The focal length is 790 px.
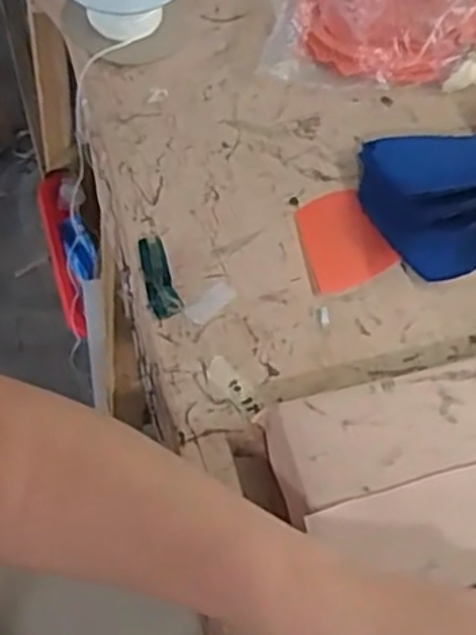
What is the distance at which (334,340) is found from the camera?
0.473 metres

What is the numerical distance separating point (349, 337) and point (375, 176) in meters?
0.113

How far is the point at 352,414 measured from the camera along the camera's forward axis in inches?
16.88

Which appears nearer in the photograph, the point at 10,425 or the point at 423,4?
the point at 10,425

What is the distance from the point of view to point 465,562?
1.313ft

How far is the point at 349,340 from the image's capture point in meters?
0.474

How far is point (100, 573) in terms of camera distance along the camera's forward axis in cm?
37.8

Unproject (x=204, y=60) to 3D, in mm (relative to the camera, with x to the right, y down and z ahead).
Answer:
(-25, -187, 563)

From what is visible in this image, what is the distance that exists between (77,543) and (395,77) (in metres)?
0.385

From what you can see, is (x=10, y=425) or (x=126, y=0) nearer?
(x=10, y=425)

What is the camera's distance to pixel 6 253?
127.1 cm

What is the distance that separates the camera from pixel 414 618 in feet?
1.123

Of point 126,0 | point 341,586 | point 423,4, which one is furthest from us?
point 423,4

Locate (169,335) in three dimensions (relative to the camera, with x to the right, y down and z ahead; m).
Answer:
(-0.041, 0.010, 0.464)

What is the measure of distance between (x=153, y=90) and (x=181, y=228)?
11.6 centimetres

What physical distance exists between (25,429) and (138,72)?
0.291 metres

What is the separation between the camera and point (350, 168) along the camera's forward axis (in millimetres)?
532

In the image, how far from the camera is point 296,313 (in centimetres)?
47.8

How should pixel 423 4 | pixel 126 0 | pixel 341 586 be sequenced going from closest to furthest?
pixel 341 586 < pixel 126 0 < pixel 423 4

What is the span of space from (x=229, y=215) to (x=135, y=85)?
4.82 inches

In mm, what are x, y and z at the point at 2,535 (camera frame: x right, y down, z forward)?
(-113, 103, 375)

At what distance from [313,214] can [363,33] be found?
0.484 ft
